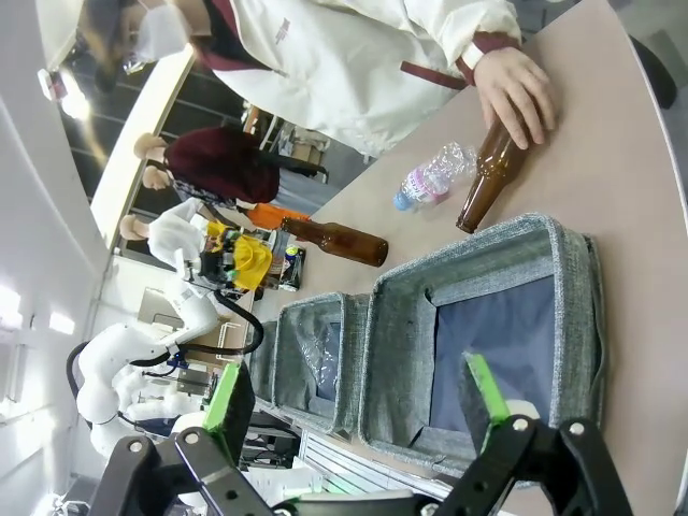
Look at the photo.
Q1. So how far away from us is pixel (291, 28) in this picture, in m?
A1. 0.625 metres

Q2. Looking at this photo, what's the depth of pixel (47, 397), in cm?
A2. 319.4 centimetres

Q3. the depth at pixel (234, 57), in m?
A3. 0.691 metres

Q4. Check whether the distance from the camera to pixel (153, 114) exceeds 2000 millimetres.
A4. Yes

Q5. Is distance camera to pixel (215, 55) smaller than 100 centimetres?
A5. Yes

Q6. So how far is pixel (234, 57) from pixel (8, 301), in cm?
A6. 285.7 centimetres

